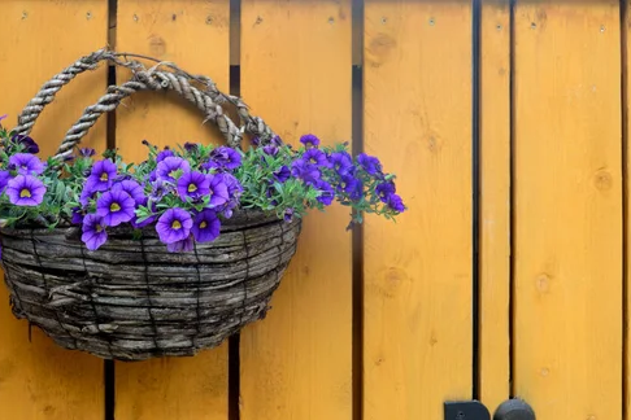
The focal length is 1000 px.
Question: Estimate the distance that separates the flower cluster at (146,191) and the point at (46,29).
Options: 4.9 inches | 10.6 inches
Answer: 10.6 inches

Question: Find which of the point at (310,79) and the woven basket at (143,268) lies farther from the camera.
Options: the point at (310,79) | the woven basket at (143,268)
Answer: the point at (310,79)

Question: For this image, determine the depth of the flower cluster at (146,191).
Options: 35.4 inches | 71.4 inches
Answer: 35.4 inches

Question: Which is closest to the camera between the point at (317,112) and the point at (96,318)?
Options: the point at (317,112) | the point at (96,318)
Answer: the point at (96,318)

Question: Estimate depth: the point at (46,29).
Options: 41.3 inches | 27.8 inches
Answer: 41.3 inches

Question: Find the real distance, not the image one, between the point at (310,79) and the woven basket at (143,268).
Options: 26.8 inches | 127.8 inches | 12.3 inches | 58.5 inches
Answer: 12.3 inches

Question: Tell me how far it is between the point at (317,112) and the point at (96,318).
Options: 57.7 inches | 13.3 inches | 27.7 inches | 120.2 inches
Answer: 13.3 inches

